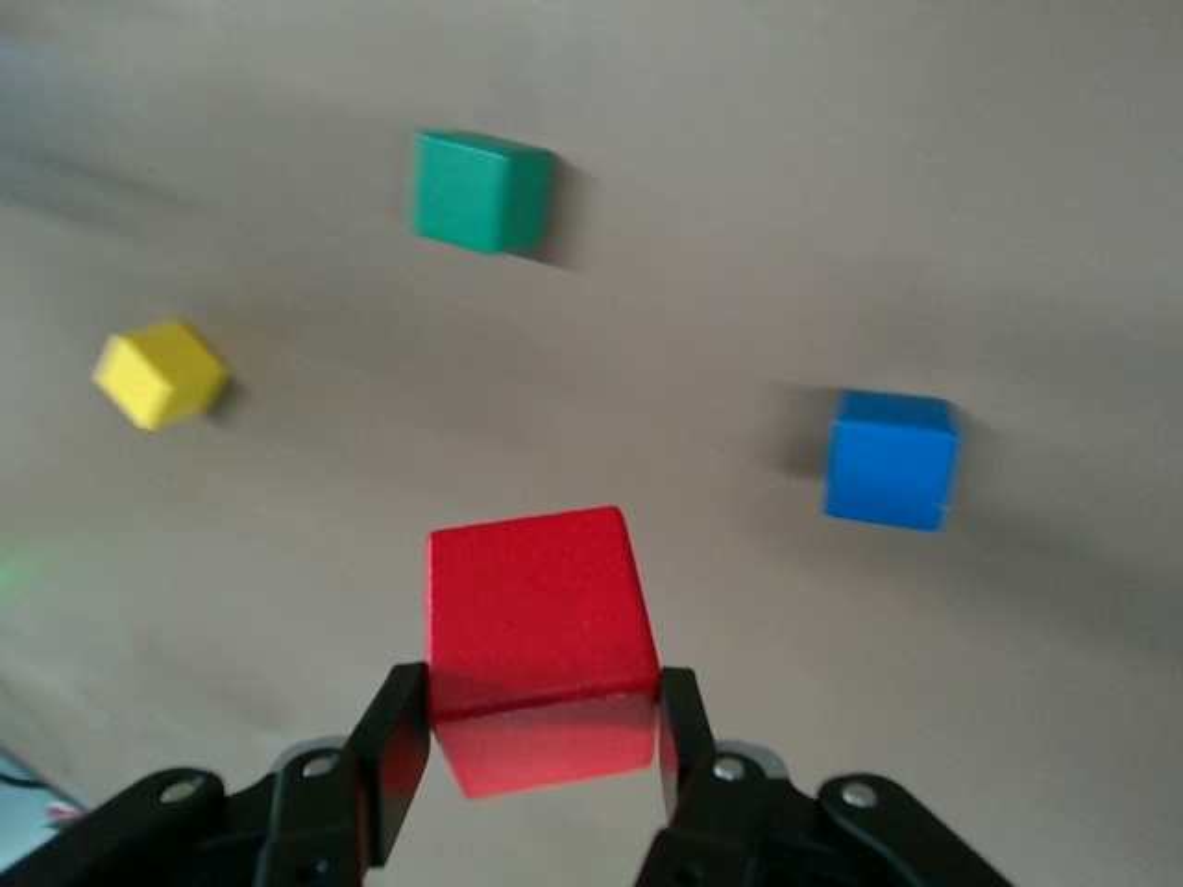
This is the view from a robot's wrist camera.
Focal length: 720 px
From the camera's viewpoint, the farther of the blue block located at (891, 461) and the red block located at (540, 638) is the blue block.
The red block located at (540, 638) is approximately 48 mm in width.
